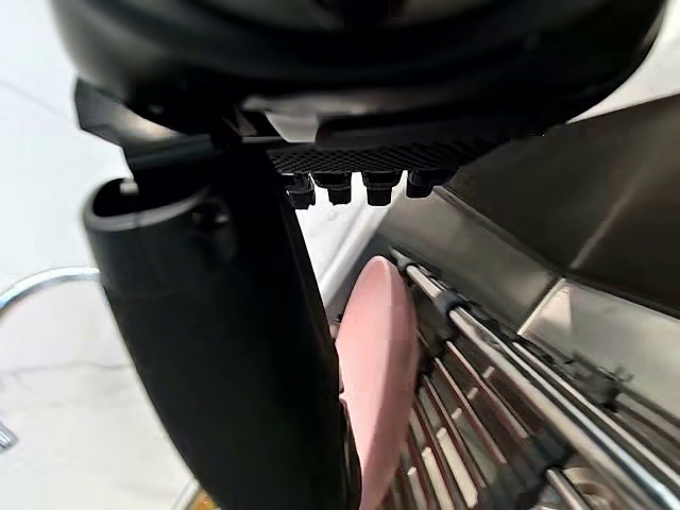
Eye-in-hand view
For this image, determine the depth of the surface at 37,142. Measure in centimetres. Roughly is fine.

I'd estimate 42 cm.

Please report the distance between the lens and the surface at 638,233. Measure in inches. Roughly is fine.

Somewhere near 9 in.

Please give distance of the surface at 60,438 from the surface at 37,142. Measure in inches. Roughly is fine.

It's about 18 in.

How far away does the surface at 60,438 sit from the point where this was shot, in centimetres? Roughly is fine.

Roughly 51 cm from the viewpoint.

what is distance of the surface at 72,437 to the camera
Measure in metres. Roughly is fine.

Its depth is about 0.51 m.

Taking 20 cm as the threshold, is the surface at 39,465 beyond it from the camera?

Yes.

